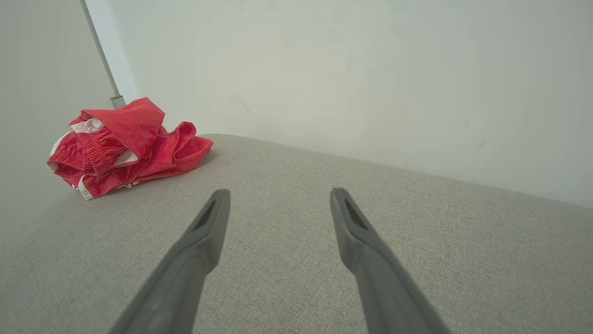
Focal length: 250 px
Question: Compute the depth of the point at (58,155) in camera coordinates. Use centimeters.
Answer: 35 centimeters

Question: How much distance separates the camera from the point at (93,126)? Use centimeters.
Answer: 35 centimeters

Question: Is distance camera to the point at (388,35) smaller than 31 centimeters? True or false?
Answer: false

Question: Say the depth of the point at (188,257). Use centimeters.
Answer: 7 centimeters

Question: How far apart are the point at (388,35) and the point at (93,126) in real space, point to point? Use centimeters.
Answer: 50 centimeters

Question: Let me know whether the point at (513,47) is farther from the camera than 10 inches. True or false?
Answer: true

